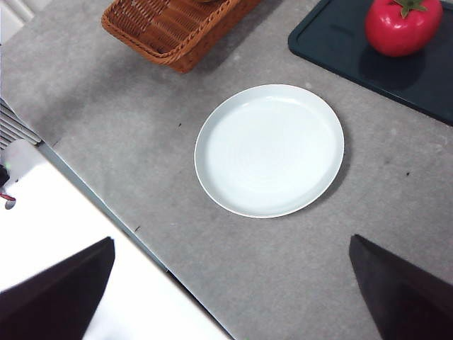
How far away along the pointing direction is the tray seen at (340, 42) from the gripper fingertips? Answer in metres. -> 0.376
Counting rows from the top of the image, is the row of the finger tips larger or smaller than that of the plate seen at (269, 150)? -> Larger
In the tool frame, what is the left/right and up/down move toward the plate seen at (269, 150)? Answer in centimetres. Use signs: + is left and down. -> -4.7, 5.3
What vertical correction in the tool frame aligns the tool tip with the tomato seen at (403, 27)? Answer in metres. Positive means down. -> -0.091
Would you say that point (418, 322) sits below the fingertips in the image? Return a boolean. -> True
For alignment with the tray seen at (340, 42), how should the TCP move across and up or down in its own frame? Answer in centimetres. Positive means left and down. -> -15.0, -7.4
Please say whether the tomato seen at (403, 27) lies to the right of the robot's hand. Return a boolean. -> True
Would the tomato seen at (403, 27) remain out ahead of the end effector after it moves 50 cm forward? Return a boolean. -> False
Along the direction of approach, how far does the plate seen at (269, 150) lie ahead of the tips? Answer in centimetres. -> 28.3
